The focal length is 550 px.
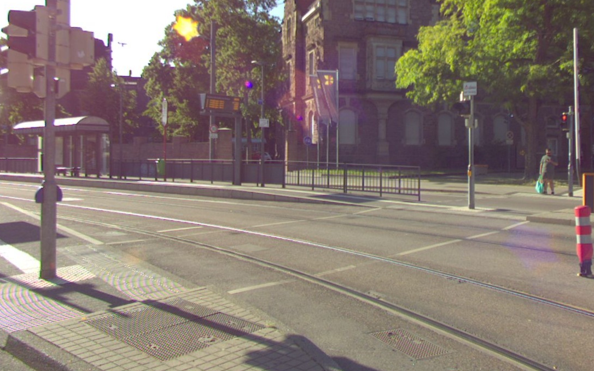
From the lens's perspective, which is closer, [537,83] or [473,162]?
[537,83]

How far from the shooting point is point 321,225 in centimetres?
1070

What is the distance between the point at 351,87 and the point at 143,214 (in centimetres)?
3008

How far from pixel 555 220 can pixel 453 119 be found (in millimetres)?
35080

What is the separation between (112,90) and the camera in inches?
2104

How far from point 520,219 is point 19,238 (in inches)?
360

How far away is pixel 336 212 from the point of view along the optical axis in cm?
1313

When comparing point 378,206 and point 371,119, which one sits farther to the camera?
point 371,119

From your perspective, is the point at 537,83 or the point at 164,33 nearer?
the point at 537,83

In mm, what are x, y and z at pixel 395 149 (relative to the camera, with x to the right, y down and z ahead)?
(7809, -2704, 42511)

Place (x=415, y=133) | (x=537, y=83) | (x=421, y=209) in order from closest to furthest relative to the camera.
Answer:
(x=421, y=209) → (x=537, y=83) → (x=415, y=133)

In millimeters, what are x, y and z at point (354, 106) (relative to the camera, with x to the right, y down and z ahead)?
(4460, -5916, 41489)

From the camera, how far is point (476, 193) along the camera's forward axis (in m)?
19.1

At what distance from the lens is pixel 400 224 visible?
10824 mm

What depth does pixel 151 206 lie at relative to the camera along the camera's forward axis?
15.2 meters

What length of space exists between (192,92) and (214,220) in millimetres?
48018

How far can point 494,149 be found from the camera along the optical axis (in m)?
39.8

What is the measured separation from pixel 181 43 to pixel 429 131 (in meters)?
30.7

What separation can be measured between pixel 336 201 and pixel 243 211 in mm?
3089

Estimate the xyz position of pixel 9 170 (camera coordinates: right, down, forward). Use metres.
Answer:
(-19.85, -1.09, 40.02)

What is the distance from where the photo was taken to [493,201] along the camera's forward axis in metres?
15.8

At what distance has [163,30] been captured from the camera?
2394 inches

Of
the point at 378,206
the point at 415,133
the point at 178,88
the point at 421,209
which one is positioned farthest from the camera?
the point at 178,88
